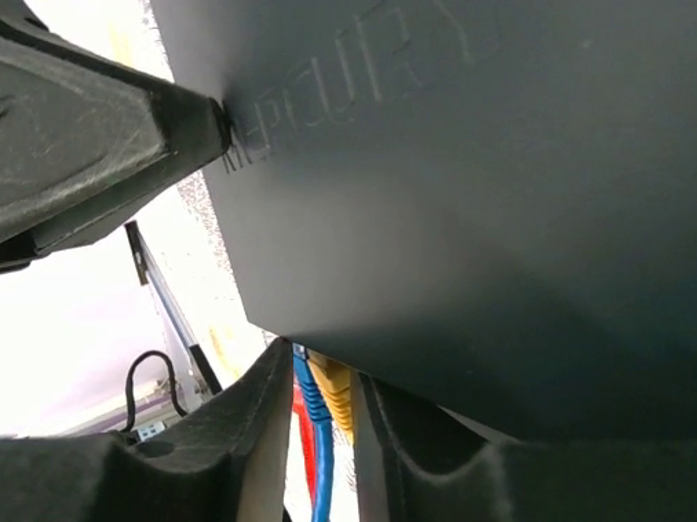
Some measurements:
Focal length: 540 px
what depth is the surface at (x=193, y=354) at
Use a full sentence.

From where the picture was taken, the surface at (x=193, y=354) is about 47.9 cm away.

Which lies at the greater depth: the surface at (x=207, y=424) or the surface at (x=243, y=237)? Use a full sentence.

Of the two, the surface at (x=207, y=424) and the surface at (x=243, y=237), the farther is the surface at (x=243, y=237).

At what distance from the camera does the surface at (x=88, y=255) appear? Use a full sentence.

Seen from the camera, the surface at (x=88, y=255) lies at a depth of 61.1 cm.

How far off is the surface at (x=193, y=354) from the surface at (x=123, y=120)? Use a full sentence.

The surface at (x=123, y=120) and the surface at (x=193, y=354) are 40.1 cm apart.

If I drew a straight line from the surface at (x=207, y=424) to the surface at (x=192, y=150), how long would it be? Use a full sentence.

Between the surface at (x=207, y=424) and the surface at (x=192, y=150), the distance is 6.9 cm.

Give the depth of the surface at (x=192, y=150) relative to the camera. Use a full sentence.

In this image, the depth of the surface at (x=192, y=150) is roughly 12.6 cm.

